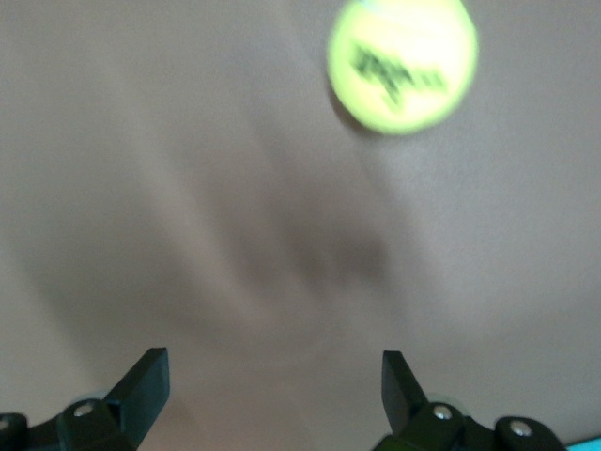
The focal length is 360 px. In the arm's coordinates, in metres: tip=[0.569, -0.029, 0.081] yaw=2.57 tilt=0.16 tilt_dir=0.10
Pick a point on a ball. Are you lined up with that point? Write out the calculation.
Ball: pixel (403, 60)
Spot straight below the gripper: (300, 291)
Error right in the picture ≈ 0.057 m
Error up in the picture ≈ 0.134 m
Picture right, in the arm's axes = (cos(yaw), sin(yaw)) = (cos(2.57), sin(2.57)) = (-0.841, 0.541)
Picture up, in the arm's axes = (-sin(yaw), cos(yaw)) = (-0.541, -0.841)
Move = error right × picture right + error up × picture up = 0.057 × (-0.841, 0.541) + 0.134 × (-0.541, -0.841) = (-0.120, -0.082) m
New position = tip + move = (0.569, -0.029) + (-0.120, -0.082) = (0.449, -0.111) m
Length of the move = √((-0.120)² + (-0.082)²) = 0.145 m
Lined up (within 0.02 m)? 0.145 ≥ 0.02, so no
